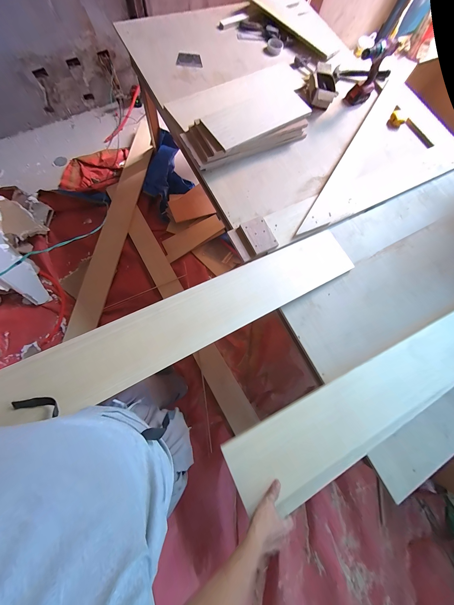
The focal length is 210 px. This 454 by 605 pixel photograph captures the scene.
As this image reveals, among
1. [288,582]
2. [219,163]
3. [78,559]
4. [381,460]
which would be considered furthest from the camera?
[288,582]

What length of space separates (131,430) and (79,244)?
155.1 centimetres

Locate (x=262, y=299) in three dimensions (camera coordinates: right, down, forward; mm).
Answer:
(121, -12, 724)

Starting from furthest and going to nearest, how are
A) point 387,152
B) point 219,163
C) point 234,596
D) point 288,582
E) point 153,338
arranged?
1. point 288,582
2. point 387,152
3. point 219,163
4. point 153,338
5. point 234,596

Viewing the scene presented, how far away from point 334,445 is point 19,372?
0.88m

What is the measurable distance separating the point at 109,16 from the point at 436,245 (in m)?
2.47

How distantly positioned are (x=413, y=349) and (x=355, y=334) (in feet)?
0.65

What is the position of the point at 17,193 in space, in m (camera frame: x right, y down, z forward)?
(-1.475, -0.771, 1.483)

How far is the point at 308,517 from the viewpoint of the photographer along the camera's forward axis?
125.7 centimetres

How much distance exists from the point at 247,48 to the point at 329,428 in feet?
5.86

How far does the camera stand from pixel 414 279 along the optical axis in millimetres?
848

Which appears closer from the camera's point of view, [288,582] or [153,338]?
[153,338]

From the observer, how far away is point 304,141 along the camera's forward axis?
1.01 metres

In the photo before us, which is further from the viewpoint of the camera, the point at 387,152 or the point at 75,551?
the point at 387,152

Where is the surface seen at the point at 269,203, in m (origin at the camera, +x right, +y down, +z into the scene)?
(0.181, -0.424, 0.897)

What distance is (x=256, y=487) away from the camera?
0.57 meters

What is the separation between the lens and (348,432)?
0.63m

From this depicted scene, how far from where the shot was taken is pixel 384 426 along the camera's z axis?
0.65m

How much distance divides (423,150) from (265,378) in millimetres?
1495

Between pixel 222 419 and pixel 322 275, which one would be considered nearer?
pixel 322 275

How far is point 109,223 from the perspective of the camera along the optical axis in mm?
1589

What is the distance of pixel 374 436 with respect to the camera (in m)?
0.64

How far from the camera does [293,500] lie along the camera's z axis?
59.3cm
